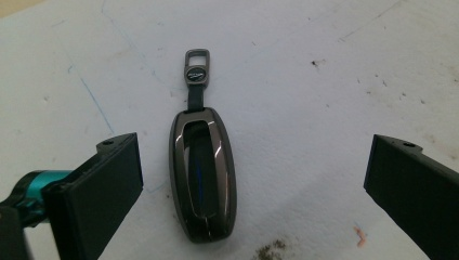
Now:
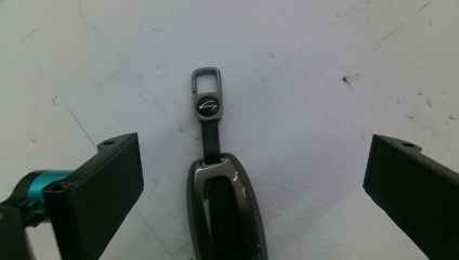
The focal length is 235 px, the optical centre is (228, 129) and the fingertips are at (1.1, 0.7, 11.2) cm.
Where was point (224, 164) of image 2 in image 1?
[204, 112]
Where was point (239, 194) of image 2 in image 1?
[214, 137]
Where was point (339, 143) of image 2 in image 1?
[307, 109]
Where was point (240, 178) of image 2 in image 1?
[217, 126]
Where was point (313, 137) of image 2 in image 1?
[284, 103]
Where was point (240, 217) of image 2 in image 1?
[214, 155]
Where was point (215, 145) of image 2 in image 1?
[199, 102]
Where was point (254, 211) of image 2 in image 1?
[228, 155]
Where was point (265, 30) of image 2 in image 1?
[250, 27]
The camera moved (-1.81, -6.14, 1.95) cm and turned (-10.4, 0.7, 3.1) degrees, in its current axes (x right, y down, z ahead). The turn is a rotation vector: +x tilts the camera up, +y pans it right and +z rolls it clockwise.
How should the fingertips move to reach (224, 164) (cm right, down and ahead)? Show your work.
In image 1: (204, 112)
Lens distortion: small
With the camera's turn undone = (204, 112) rotated by (10.4, -0.7, -3.1) degrees = (198, 69)
Parallax in y = 69 - 164 = -95 px
Pixels from centre = 69 - 129 = -60 px
Depth = (focal length · move down - pixels from centre · move ahead) / parallax = (235 · (-6.14) - (-60) · 1.95) / (-95) = (-1442.9 - (-117)) / (-95) = -1325.9 / (-95) = 14.0 cm
Right of the camera = (x - centre x) · depth / focal length = (224 - 228) · 14.0 / 235 = -0.2 cm
Down from the camera = (y - centre y) · depth / focal length = (164 - 129) · 14.0 / 235 = 2.1 cm
Offset = (right, down, depth) - fingertips = (-0.2, 2.1, 14.0) - (1.1, 0.7, 11.2) = (-1.3, 1.4, 2.8) cm
Between the fingers? no
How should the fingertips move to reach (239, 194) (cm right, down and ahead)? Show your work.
In image 1: (214, 137)
Lens distortion: small
With the camera's turn undone = (214, 137) rotated by (10.4, -0.7, -3.1) degrees = (210, 95)
Parallax in y = 95 - 194 = -99 px
Pixels from centre = 95 - 129 = -34 px
Depth = (focal length · move down - pixels from centre · move ahead) / parallax = (235 · (-6.14) - (-34) · 1.95) / (-99) = (-1442.9 - (-66.3)) / (-99) = -1376.6 / (-99) = 13.9 cm
Right of the camera = (x - centre x) · depth / focal length = (239 - 228) · 13.9 / 235 = 0.7 cm
Down from the camera = (y - centre y) · depth / focal length = (194 - 129) · 13.9 / 235 = 3.8 cm
Offset = (right, down, depth) - fingertips = (0.7, 3.8, 13.9) - (1.1, 0.7, 11.2) = (-0.4, 3.1, 2.7) cm
Between the fingers? no
